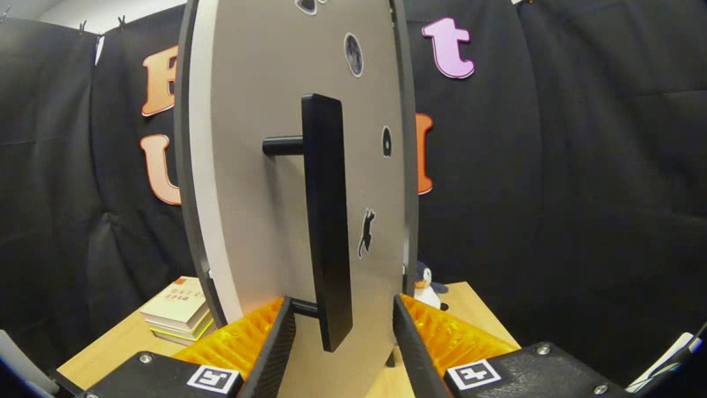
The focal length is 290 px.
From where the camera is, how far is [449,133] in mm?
1053

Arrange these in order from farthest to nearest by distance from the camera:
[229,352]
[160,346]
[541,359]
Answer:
[160,346], [229,352], [541,359]

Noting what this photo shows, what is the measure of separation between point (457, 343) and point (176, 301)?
72.3 cm

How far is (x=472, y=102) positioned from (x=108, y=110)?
1500 mm

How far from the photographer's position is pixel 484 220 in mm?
1097

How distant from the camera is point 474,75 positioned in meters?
0.995

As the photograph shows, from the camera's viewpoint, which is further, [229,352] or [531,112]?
[531,112]

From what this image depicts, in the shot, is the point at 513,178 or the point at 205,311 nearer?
the point at 205,311

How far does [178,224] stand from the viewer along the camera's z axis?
93.8 centimetres

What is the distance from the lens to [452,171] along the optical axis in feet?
3.532

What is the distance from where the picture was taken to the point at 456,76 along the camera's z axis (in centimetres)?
100.2

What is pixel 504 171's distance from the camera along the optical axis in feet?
3.472

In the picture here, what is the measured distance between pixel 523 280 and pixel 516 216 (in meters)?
0.363

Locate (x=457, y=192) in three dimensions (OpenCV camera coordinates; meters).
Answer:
(0.408, -0.023, 1.088)

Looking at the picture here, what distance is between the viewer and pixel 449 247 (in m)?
1.127

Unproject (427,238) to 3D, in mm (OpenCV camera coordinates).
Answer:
(296, 181, 1130)

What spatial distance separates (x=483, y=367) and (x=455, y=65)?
1.197 meters
